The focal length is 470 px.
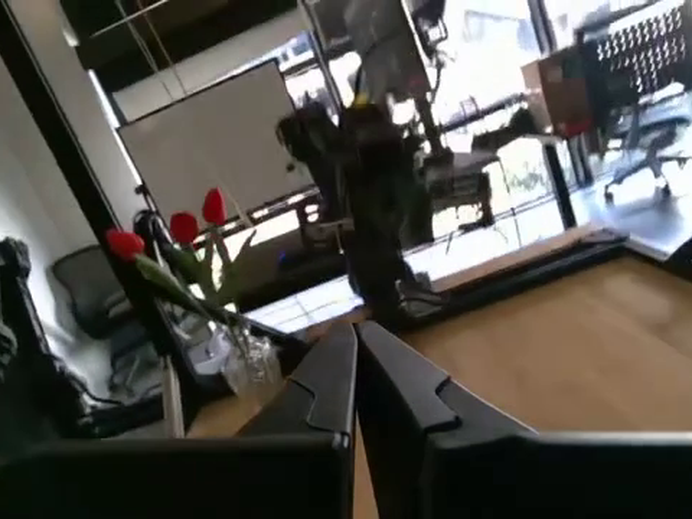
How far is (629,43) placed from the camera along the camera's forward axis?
6.876 ft

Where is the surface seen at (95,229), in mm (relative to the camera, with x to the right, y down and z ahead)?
(-383, -45, 692)

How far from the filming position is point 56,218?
11.261 ft

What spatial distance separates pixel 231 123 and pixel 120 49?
3.767 ft

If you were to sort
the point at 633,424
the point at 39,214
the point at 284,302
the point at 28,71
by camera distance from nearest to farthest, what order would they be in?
the point at 633,424 → the point at 28,71 → the point at 284,302 → the point at 39,214

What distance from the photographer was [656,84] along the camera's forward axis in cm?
215.4

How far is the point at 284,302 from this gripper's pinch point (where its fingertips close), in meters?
1.052

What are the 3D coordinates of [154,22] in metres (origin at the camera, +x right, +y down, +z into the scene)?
(-1.450, -1.796, 3.446)

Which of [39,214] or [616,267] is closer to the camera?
[616,267]

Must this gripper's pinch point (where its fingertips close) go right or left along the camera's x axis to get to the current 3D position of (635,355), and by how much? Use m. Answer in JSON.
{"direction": "right", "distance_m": 0.303}

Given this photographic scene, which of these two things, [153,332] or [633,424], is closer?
[633,424]

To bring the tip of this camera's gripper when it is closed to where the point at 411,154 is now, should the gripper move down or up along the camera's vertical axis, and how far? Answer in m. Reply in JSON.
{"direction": "up", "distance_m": 0.119}

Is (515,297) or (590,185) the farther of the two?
(590,185)

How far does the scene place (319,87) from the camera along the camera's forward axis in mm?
3641

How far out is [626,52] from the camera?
210.8 centimetres

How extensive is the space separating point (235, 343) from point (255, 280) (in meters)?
0.499

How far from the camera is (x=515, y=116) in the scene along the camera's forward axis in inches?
102.35

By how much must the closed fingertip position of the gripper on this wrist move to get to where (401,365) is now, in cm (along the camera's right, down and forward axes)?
(0.5, -0.1, -2.9)

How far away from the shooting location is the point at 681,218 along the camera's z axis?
2.782 meters

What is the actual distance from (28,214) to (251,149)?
168.9cm

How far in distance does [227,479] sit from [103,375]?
399.9 centimetres

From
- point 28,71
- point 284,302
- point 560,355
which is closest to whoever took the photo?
point 560,355

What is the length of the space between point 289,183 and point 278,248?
6.581 ft

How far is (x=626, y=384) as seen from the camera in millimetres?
481

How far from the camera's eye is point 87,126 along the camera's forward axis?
3300 mm

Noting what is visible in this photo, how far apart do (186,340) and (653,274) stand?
0.706 m

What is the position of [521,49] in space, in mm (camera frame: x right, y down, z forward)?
(1256, -1513, 3444)
